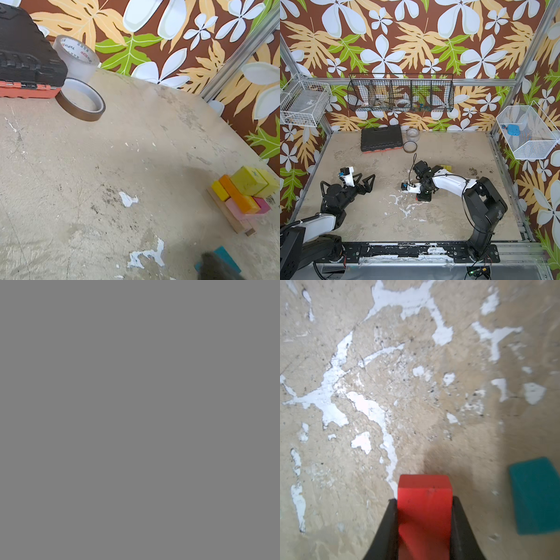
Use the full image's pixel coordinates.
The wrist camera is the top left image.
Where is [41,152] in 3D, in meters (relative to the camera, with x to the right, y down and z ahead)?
(-0.122, 0.015, 0.306)

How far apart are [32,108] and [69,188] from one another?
0.131m

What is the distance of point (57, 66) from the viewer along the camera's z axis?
1.163ft

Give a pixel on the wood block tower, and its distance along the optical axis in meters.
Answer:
(243,197), 0.449 meters

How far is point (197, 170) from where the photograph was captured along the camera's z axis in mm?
531

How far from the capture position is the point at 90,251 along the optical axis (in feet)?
0.859

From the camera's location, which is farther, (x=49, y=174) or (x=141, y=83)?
(x=141, y=83)

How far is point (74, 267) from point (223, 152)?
492 mm

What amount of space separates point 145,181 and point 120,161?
0.044m

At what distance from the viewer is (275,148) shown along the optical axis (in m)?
0.858

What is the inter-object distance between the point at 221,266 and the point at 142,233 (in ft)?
0.789

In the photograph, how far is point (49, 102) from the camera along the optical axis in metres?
0.387

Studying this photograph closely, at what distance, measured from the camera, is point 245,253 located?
434mm

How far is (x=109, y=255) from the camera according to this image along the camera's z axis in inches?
10.76

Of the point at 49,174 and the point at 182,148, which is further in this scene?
the point at 182,148

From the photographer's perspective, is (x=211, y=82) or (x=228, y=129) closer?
(x=228, y=129)

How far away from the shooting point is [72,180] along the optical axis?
308mm

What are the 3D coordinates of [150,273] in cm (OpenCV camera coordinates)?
(0.7, 12.9, 29.5)
